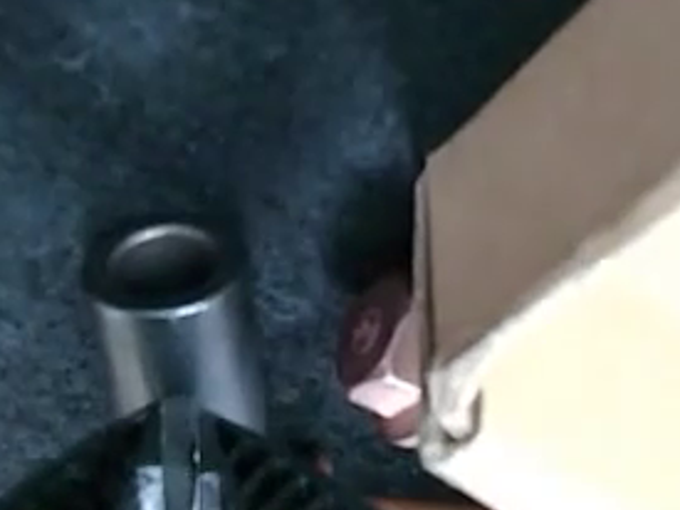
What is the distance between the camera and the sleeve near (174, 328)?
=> 14.6 centimetres
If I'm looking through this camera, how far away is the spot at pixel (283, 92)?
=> 14.8 centimetres
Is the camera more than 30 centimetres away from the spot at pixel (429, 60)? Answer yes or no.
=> no
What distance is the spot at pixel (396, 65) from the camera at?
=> 14.6 centimetres
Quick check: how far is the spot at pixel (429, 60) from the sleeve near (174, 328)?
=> 4.8 centimetres
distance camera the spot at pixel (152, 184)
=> 15.4 centimetres
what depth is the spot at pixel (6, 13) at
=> 14.2 centimetres
